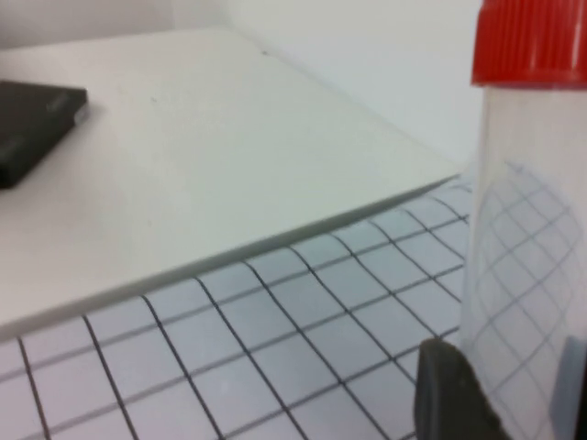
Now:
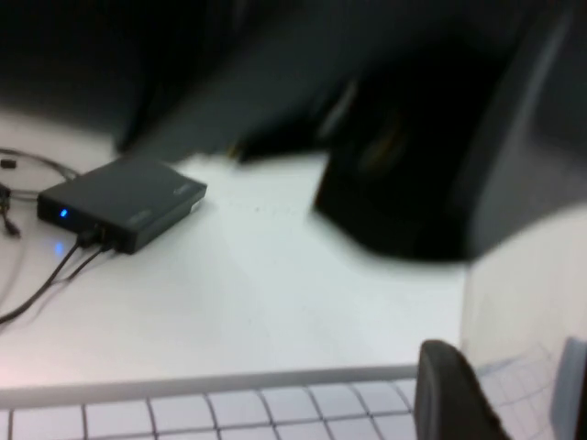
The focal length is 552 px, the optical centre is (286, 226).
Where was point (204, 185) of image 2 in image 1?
[83, 90]
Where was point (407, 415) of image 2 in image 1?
[309, 277]
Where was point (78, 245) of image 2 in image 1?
out of view
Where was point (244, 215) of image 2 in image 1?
[138, 111]
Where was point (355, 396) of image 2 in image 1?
[254, 272]
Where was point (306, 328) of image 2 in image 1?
[208, 216]
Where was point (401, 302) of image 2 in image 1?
[312, 160]
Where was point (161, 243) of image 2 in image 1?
[45, 166]
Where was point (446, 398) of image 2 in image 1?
on the gripper
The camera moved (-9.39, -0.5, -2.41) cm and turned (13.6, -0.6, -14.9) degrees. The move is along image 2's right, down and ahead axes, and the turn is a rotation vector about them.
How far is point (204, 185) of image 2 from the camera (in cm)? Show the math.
Match in image 1: (83, 90)
Lens distortion: small
Without the rotation = (83, 90) rotated by (-13.6, 0.6, 14.9) degrees = (121, 178)
Parallax in x = 121 - 204 = -83 px
Pixels from centre = 121 - 286 = -165 px
Depth = (focal length * move right - pixels from centre * move ahead) / parallax = (552 * (-9.39) - (-165) * (-2.41)) / (-83) = (-5183.28 - 397.65) / (-83) = -5580.93 / (-83) = 67.2 cm
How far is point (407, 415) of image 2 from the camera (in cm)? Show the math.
Match in image 1: (309, 277)
Lens distortion: small
Without the rotation = (309, 277) rotated by (-13.6, 0.6, 14.9) degrees = (284, 419)
Parallax in x = 284 - 407 = -123 px
Pixels from centre = 284 - 286 = -2 px
Depth = (focal length * move right - pixels from centre * move ahead) / parallax = (552 * (-9.39) - (-2) * (-2.41)) / (-123) = (-5183.28 - 4.82) / (-123) = -5188.1 / (-123) = 42.2 cm
